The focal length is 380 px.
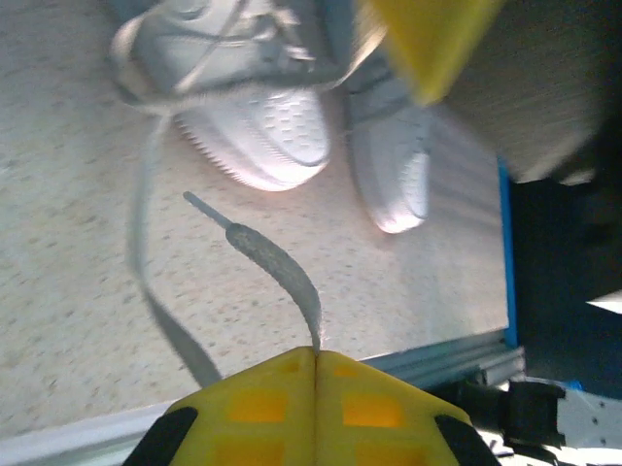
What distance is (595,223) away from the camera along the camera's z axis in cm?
8.6

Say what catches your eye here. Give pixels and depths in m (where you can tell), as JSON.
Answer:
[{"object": "shoes", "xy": [262, 136], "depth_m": 0.267}, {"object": "speckled table", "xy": [68, 320], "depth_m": 0.213}, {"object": "smaller-looking shoe", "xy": [398, 170], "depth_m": 0.378}, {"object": "flat white lace", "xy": [280, 264]}]

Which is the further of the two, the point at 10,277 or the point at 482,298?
the point at 482,298

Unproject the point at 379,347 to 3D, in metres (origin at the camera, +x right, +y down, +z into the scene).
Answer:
(0.076, 0.127, 0.420)

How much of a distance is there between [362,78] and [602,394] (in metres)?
0.705

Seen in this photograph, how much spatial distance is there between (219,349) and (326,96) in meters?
0.268

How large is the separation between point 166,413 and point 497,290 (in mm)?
729

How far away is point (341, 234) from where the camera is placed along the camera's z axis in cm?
39.1

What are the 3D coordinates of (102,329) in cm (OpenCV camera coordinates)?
(-12.5, 5.8, 22.5)

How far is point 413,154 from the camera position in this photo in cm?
37.6

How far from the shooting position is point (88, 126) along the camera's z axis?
229 mm

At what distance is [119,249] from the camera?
0.773 feet

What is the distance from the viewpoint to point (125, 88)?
0.810ft

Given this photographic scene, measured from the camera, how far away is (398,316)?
0.452m

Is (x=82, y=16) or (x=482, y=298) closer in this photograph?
(x=82, y=16)

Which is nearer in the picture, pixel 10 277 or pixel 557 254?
pixel 10 277

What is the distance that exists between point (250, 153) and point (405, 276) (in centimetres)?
27.9

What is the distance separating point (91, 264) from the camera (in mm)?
224
